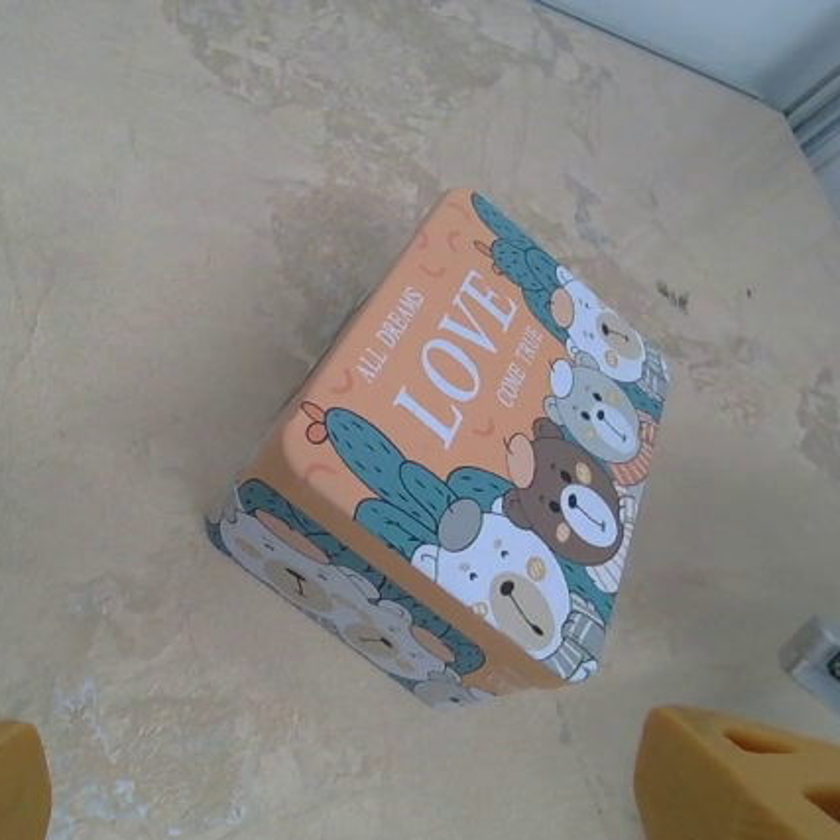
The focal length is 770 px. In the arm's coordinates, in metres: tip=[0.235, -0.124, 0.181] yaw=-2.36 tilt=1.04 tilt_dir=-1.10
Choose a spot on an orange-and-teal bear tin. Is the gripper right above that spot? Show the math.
Orange-and-teal bear tin: at (439, 496)
Going straight down, the gripper lands at: (62, 828)
Error right in the picture: about 0.087 m
Error up in the picture: about 0.096 m
Picture right, in the arm's axes = (cos(yaw), sin(yaw)) = (cos(-2.36), sin(-2.36)) = (-0.710, -0.704)
Picture up, in the arm's axes = (-sin(yaw), cos(yaw)) = (0.704, -0.710)
Move = error right * picture right + error up * picture up = 0.087 * (-0.710, -0.704) + 0.096 * (0.704, -0.710) = (0.006, -0.129) m
New position = tip + move = (0.235, -0.124) + (0.006, -0.129) = (0.241, -0.253) m
Distance to move = sqrt(0.006^2 + (-0.129)^2) = 0.129 m
Lined up (within 0.02 m)? 0.129 >= 0.02, so no
